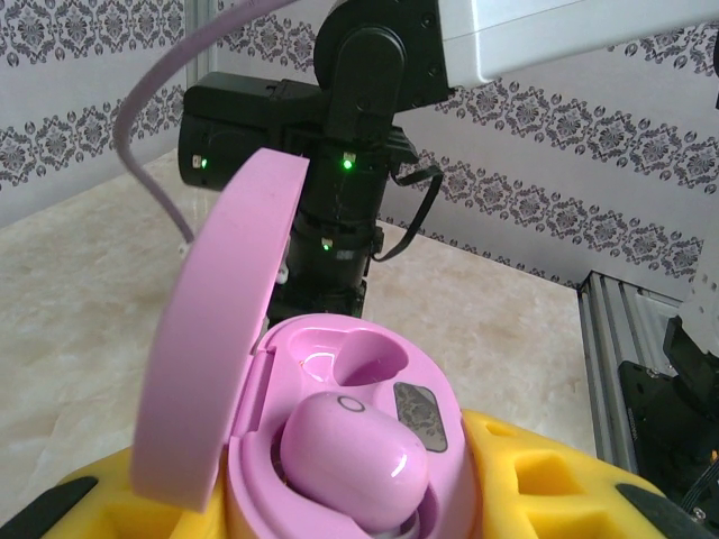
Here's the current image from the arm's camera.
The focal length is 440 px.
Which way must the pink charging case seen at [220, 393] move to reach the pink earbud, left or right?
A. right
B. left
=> A.
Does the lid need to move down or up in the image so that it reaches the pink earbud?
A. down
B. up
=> A.
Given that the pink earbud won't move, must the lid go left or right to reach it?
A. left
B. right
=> B.
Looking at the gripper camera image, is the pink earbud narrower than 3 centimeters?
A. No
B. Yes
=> B.
